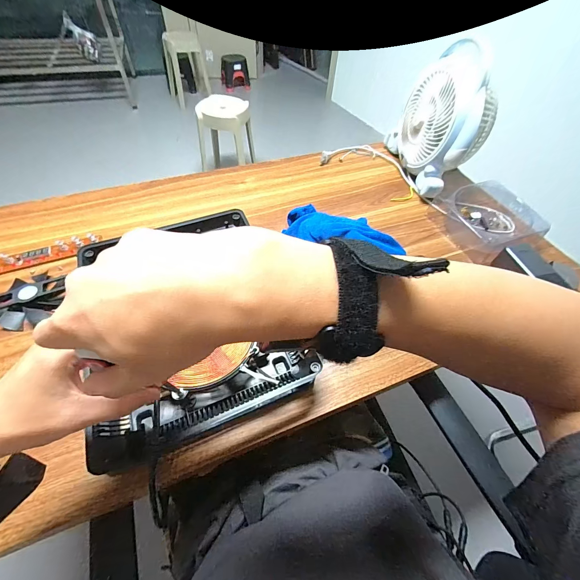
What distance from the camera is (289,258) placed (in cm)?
13.7

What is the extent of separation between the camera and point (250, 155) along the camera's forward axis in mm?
1866

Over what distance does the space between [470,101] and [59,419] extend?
2.537 ft

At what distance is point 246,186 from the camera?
685 mm

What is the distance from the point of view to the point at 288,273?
0.134m

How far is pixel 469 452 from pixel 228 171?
28.80 inches

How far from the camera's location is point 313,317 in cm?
13.5

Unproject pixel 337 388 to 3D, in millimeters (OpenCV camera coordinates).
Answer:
(67, 138, 409)

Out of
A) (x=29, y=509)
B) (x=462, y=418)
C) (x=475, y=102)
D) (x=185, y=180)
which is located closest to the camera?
(x=29, y=509)

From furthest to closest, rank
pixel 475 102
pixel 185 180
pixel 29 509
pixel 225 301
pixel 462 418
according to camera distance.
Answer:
pixel 185 180 > pixel 475 102 > pixel 462 418 > pixel 29 509 > pixel 225 301

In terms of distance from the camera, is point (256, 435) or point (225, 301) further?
point (256, 435)

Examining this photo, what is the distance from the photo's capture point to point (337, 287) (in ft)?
0.455

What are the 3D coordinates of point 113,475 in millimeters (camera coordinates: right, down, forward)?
(-201, 212, 333)

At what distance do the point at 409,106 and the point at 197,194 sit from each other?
0.558 meters

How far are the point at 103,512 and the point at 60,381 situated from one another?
224 millimetres

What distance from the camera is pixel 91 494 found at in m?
0.326

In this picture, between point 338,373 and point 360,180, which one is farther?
point 360,180

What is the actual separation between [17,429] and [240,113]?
1.751 meters

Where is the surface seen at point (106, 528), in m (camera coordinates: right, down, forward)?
(-0.233, 0.302, 0.371)

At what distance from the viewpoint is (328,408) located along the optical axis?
39.4cm

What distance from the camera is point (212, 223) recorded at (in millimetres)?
524

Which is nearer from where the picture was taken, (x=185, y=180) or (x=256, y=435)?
(x=256, y=435)

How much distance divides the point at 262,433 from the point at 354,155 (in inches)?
28.30
